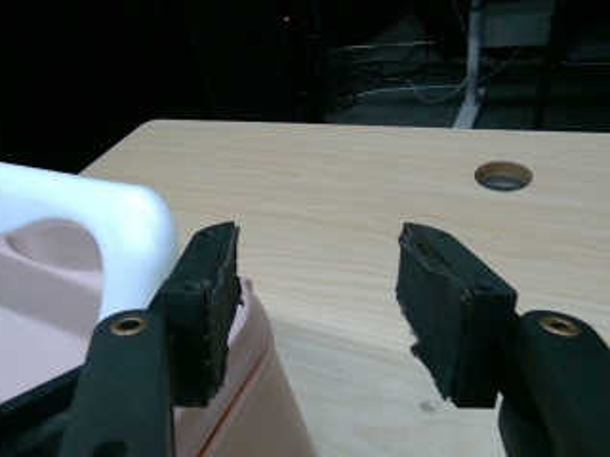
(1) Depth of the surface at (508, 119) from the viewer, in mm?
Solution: 1574 millimetres
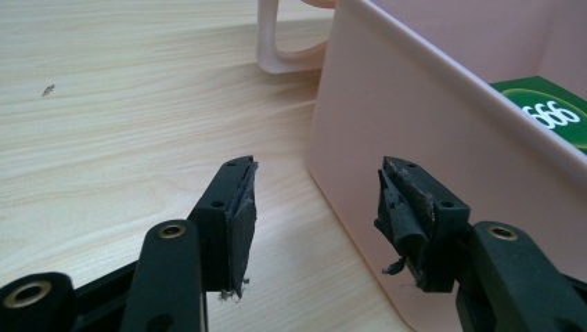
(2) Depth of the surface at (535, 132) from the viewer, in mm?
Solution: 81 millimetres
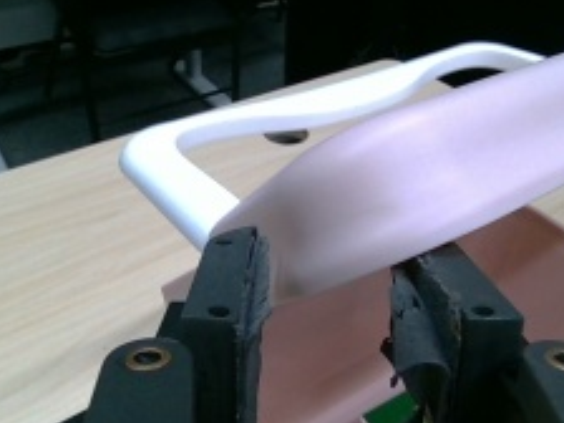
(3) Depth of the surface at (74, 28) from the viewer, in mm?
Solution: 1268 millimetres
